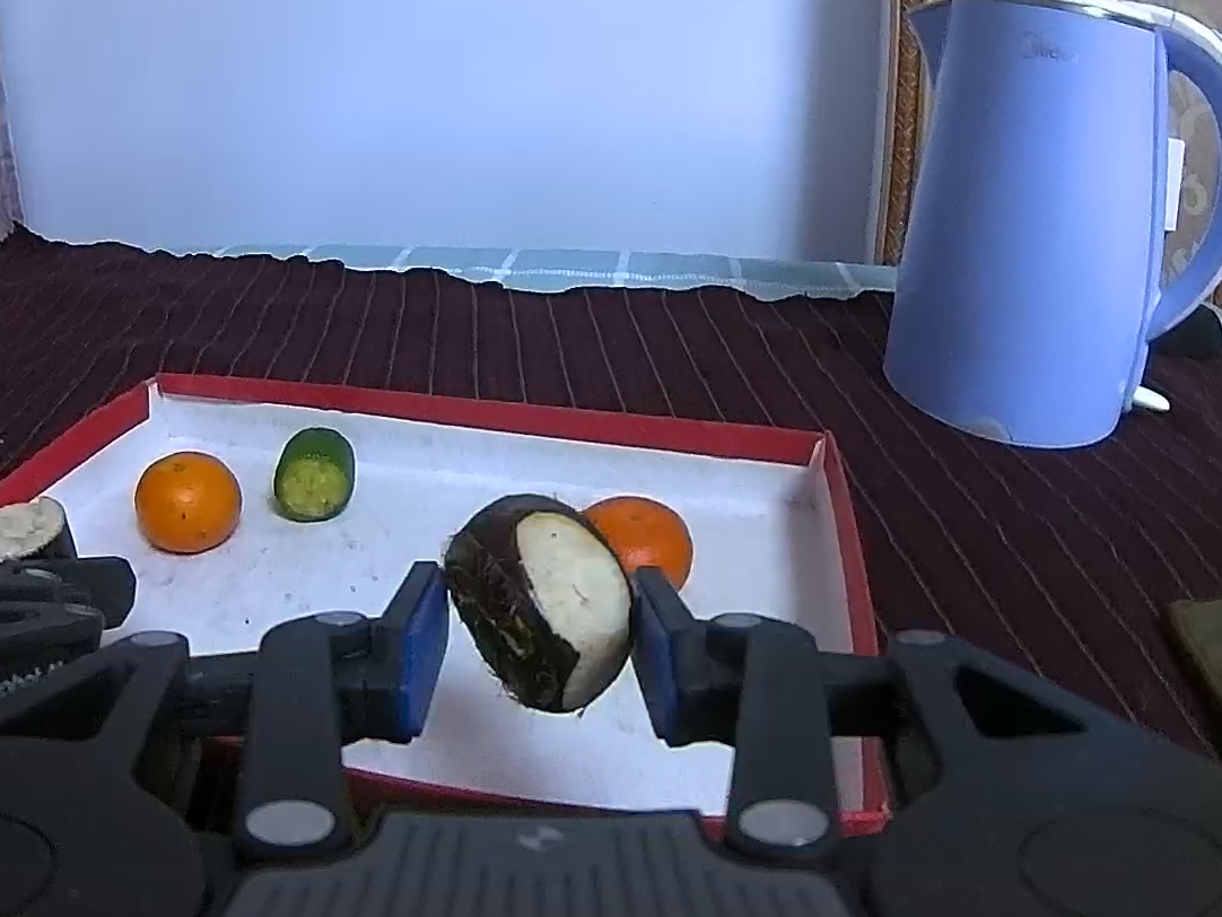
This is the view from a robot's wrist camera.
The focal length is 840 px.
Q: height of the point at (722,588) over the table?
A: Its height is 0.0 in.
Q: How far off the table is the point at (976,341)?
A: Its height is 1.7 in.
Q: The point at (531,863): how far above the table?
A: It's 5.3 in up.
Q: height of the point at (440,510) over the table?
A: Its height is 0.0 in.
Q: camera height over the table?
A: It's 7.4 in up.
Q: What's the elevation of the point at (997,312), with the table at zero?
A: It's 2.4 in up.
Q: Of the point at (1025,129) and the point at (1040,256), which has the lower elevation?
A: The point at (1040,256) is lower.
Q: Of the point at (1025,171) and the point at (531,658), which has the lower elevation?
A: The point at (531,658) is lower.
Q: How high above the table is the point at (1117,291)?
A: Its height is 3.1 in.
